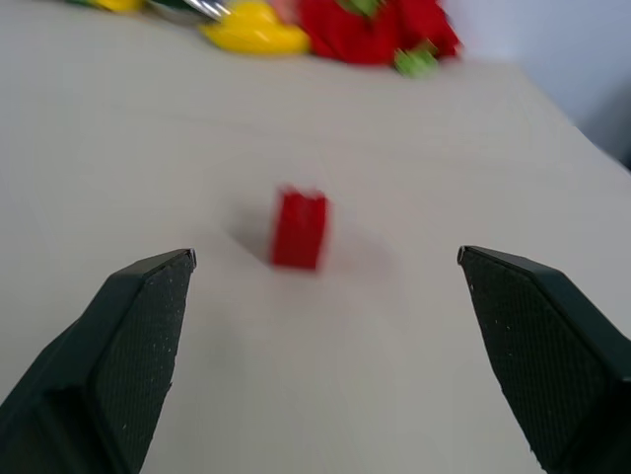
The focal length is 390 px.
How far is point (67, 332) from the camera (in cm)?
6.3
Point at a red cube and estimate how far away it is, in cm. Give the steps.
Position in the image: (300, 229)
Endpoints: (294, 267), (304, 191)
Apparent size = √((304 − 294)² + (267 − 191)²) = 77 px
True size ≈ 4.4 cm
Depth = focal length × true size / apparent size = 390 × 4.4 / 77 = 22.3 cm
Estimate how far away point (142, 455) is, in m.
0.071
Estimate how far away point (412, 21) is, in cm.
52.6
